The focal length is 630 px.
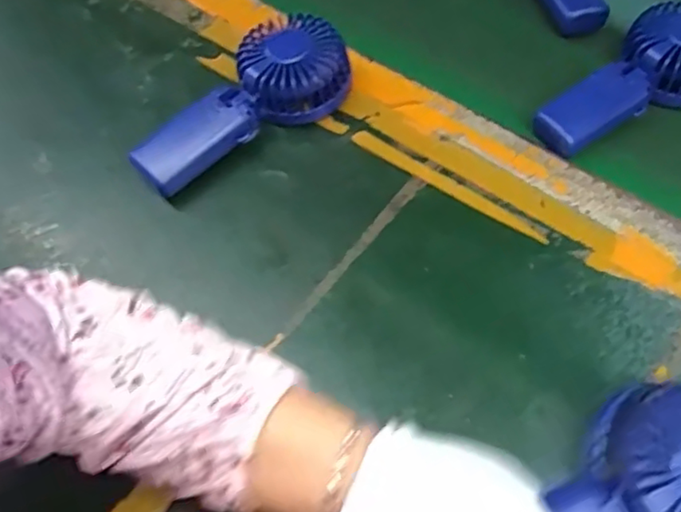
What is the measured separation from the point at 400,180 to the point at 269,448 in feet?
0.76

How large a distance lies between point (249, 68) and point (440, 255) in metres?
0.20

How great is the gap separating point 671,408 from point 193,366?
0.797 ft

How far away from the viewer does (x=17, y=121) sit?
1.778 ft

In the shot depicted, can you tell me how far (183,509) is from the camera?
377 mm

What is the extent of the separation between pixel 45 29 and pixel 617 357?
542 mm

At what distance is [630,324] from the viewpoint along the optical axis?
394 millimetres

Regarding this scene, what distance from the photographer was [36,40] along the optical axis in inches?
22.75

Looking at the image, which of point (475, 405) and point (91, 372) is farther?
point (475, 405)

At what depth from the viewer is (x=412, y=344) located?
0.41m

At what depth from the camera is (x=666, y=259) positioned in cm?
41.5

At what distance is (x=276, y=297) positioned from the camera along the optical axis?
0.43 meters

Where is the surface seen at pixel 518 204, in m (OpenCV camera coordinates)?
(0.130, -0.038, 0.447)

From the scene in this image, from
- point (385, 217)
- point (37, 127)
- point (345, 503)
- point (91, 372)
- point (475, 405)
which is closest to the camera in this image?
point (345, 503)

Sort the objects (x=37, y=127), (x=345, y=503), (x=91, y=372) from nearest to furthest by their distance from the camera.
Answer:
1. (x=345, y=503)
2. (x=91, y=372)
3. (x=37, y=127)

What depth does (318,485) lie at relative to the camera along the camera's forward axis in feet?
1.01

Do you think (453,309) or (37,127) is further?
(37,127)

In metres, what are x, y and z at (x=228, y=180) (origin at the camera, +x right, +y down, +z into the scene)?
(-0.082, -0.057, 0.483)

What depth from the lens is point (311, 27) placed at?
490 mm

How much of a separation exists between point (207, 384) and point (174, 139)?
22.0 cm

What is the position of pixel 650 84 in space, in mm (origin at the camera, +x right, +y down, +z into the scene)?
(242, -134, 462)

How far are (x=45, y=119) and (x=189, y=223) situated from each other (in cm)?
16.5

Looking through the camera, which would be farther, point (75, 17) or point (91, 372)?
point (75, 17)
